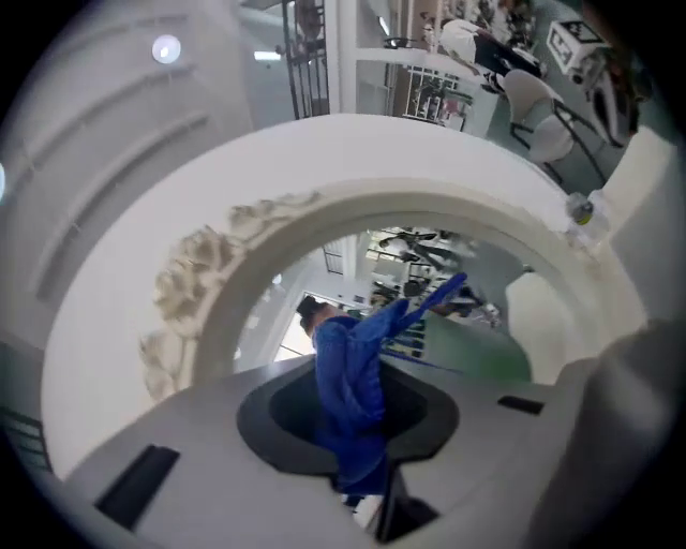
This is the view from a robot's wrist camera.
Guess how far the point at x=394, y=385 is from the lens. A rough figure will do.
Roughly 3 inches from the viewpoint.
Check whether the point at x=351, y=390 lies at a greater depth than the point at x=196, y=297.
no
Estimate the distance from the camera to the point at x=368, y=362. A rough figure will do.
It's about 3 inches away.
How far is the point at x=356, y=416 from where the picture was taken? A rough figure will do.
Its depth is about 3 inches.
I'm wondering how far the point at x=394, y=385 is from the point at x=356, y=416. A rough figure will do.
Best guess: 1 inch.
